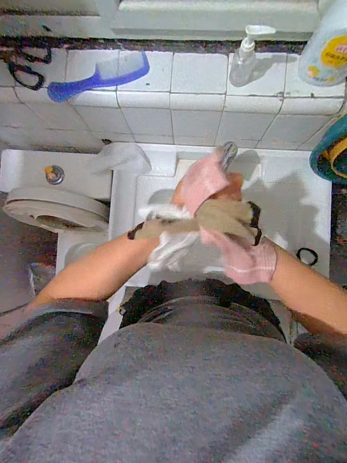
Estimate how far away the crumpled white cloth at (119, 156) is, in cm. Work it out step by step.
Edges: (88, 164), (151, 164)
Real size ~ 17.8 cm
Apparent size = 151 - 88 = 63 px
Focal length ~ 220 px
Depth = focal length * real size / apparent size = 220 * 17.8 / 63 = 62.2 cm
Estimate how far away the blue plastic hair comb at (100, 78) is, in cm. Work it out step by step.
Edges: (47, 93), (148, 62)
Real size ~ 21.1 cm
Apparent size = sqrt((148 - 47)**2 + (93 - 62)**2) = 106 px
Depth = focal length * real size / apparent size = 220 * 21.1 / 106 = 43.8 cm
